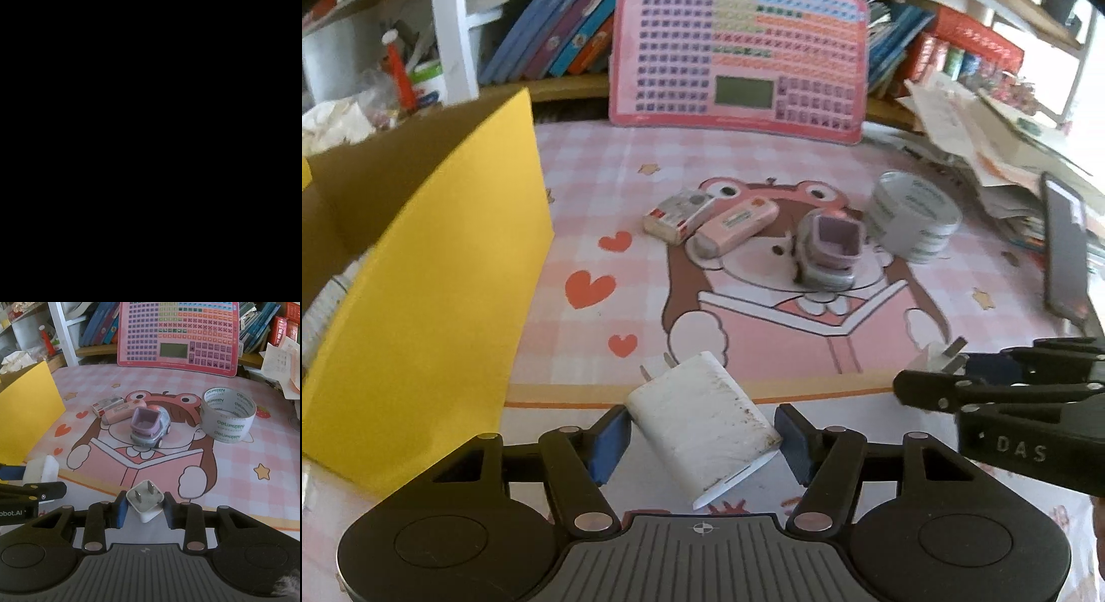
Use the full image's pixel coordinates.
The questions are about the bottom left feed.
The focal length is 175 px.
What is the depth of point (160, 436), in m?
0.23
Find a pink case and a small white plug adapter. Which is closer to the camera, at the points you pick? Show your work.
Pink case: pixel (122, 411), depth ≈ 26.7 cm
Small white plug adapter: pixel (145, 502), depth ≈ 12.8 cm
Comparison: 12.8 < 26.7
Closer: small white plug adapter
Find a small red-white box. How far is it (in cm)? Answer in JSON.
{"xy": [108, 405], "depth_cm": 28.6}
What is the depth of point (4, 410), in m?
0.20
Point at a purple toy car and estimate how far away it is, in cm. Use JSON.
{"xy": [149, 427], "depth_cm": 21.2}
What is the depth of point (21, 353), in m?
0.43
